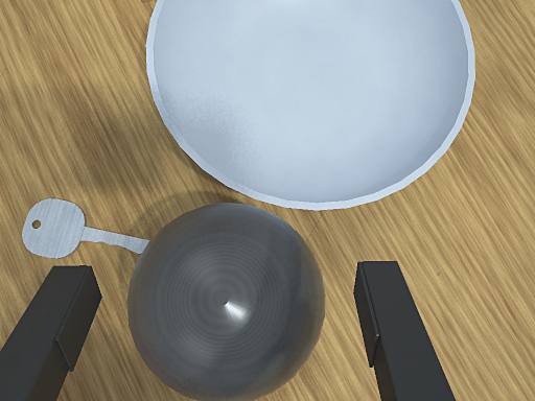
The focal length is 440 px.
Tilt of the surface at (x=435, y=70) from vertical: 43 deg
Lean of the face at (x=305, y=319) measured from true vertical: 40 deg
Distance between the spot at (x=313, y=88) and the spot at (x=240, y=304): 12.7 centimeters
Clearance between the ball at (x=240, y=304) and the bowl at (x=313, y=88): 0.4 centimeters
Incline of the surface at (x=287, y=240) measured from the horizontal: 52 deg
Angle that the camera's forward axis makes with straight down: 13 deg
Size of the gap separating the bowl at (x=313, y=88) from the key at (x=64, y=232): 4.5 centimeters
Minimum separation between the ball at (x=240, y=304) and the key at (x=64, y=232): 1.7 centimeters
